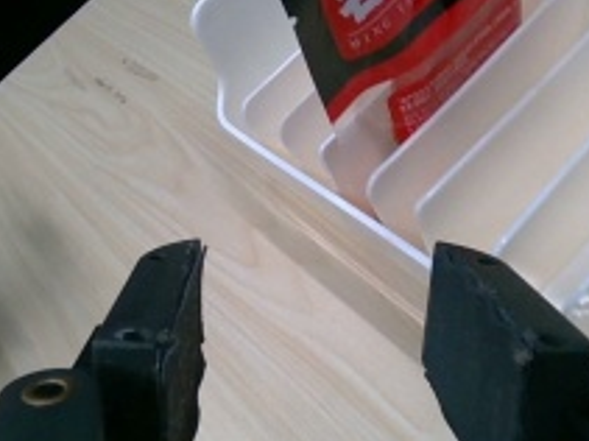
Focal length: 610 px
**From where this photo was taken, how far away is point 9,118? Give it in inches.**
It's roughly 18.5 inches from the lens.

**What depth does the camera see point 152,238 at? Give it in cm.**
Somewhere near 33.4 centimeters.

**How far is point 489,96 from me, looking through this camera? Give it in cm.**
About 23.4 centimeters.

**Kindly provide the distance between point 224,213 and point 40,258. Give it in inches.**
Somewhere around 5.0 inches.

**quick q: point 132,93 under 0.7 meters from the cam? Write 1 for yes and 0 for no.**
1

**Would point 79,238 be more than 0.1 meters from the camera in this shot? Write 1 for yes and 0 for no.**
1

